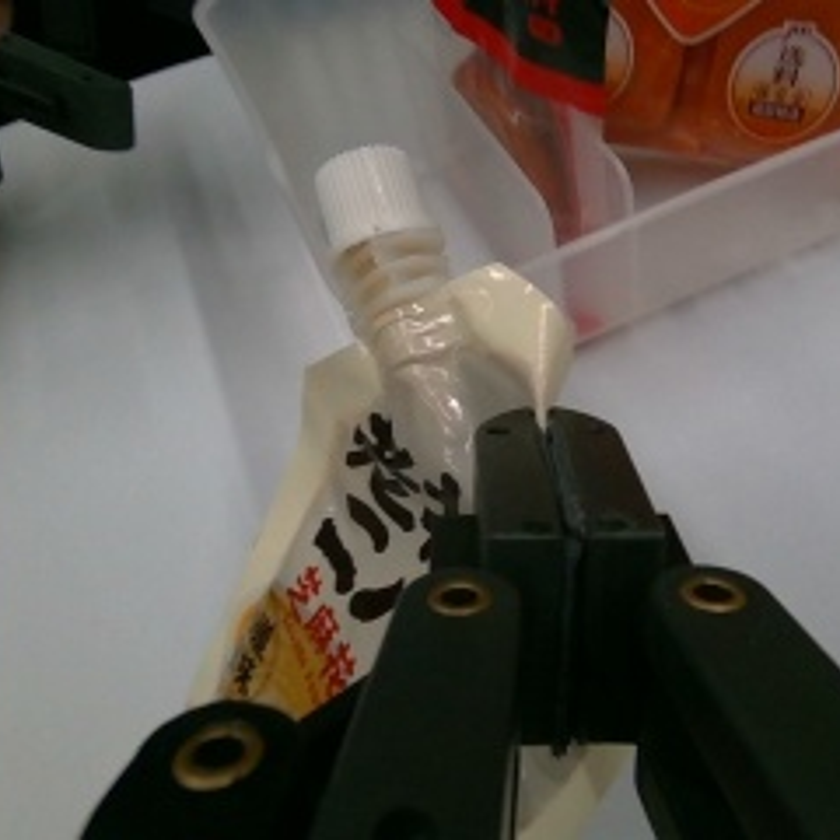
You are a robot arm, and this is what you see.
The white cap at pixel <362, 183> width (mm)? About 21 millimetres.
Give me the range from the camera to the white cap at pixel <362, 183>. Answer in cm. It's about 15.3 centimetres away.
